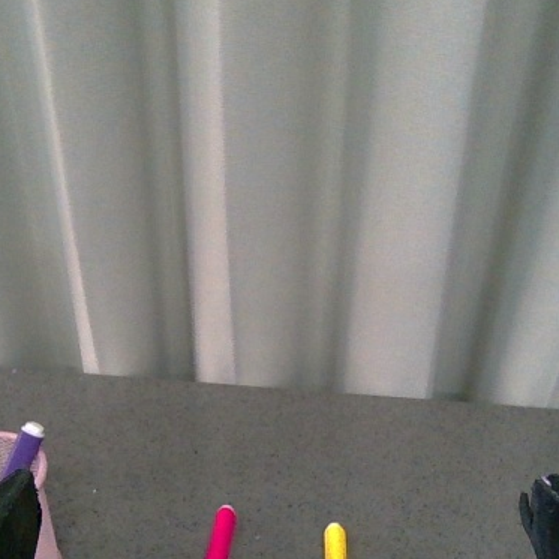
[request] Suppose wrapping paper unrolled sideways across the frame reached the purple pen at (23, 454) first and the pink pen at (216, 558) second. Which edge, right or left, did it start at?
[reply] left
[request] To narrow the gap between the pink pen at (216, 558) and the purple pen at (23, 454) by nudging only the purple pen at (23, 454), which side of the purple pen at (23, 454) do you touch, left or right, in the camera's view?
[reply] left
